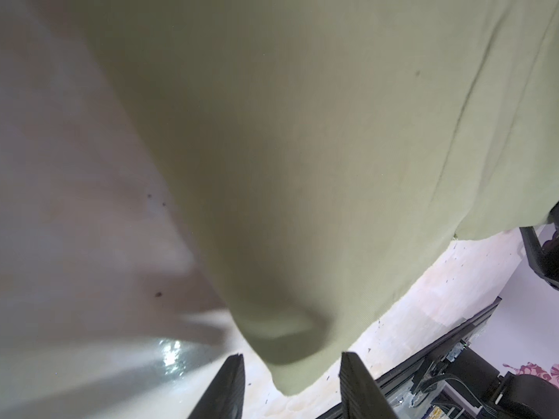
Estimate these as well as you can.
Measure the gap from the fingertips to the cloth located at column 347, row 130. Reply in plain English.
The distance from the fingertips to the cloth located at column 347, row 130 is 8.0 cm.
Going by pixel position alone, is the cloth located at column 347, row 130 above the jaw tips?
Yes.
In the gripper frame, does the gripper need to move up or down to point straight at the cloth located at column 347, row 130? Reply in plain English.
In the gripper's frame, the vertical direction toward the cloth located at column 347, row 130 is up.
